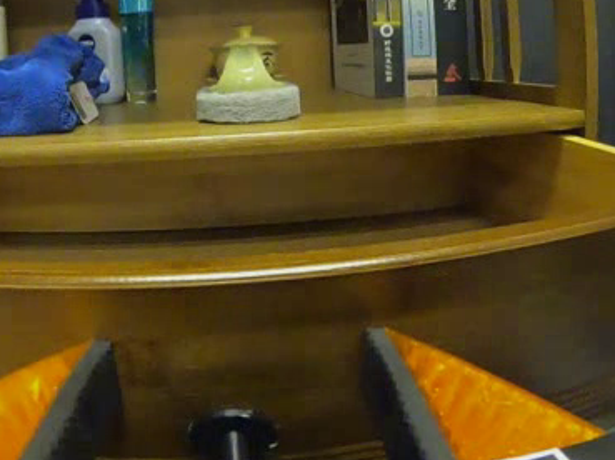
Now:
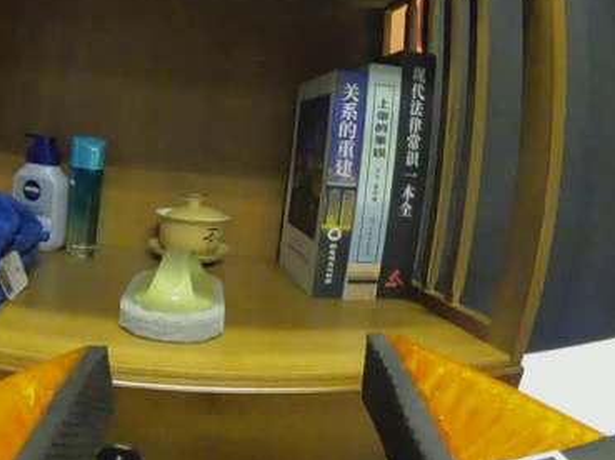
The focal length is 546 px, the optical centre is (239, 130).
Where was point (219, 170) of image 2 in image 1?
[262, 6]
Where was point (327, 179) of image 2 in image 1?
out of view
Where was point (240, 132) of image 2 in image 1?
out of view
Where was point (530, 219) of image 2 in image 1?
out of view
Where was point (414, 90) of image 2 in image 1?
out of view
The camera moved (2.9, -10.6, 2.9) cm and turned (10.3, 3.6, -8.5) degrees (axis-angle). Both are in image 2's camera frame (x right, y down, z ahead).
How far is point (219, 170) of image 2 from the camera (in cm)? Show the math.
In image 1: (262, 6)
Lens distortion: too large to triangulate
Depth by eye ≈ 68.9 cm
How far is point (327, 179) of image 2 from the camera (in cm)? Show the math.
In image 1: out of view, so can't triangulate
Depth by eye ≈ 50.9 cm
